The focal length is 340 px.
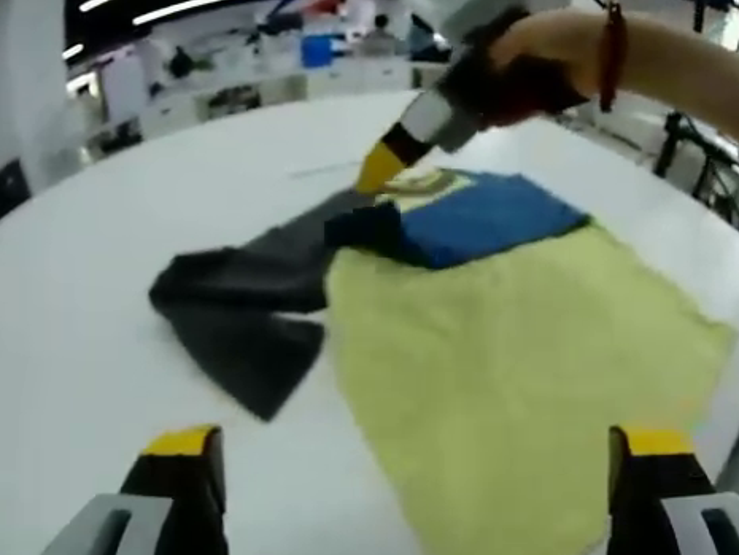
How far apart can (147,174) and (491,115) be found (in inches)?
25.95

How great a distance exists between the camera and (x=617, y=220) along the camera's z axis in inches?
14.28

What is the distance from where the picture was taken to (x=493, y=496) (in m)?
0.143

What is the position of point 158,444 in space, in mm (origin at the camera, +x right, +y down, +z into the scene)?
(-73, 54, 87)

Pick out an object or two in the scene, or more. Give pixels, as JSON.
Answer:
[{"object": "white table", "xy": [67, 376]}]

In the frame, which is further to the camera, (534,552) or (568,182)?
(568,182)

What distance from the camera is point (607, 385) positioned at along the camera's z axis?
0.607ft

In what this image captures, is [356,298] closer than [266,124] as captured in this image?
Yes

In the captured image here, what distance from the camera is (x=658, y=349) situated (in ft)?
0.658

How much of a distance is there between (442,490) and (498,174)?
1.384ft

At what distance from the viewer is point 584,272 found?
280mm

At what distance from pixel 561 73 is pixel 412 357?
20.7 cm

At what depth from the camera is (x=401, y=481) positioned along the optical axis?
0.514 feet

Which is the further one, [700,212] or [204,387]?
[700,212]

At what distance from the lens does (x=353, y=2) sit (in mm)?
4654

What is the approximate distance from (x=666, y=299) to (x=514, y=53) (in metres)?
0.282

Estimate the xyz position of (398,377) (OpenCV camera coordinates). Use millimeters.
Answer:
(17, 64, 209)

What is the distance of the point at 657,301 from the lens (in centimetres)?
24.3
